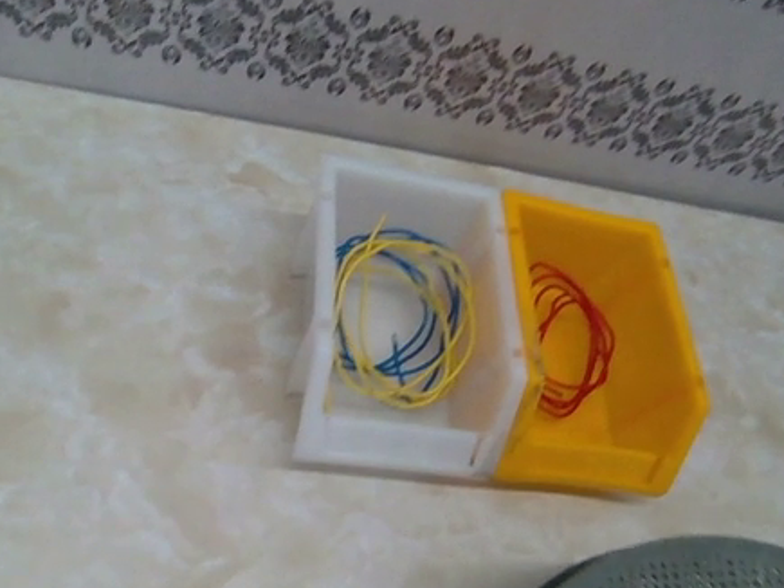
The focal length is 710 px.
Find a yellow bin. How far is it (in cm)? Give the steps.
Location: (628, 441)
Edges: (599, 488), (608, 216)
Span in pixels = sqrt((608 - 599)**2 + (488 - 216)**2) = 272 px
Real span ~ 18.2 cm
Depth = focal length * real span / span in pixels = 710 * 18.2 / 272 = 47.5 cm
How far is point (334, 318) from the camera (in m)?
0.411
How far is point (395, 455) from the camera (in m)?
0.404
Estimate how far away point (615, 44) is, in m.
0.492
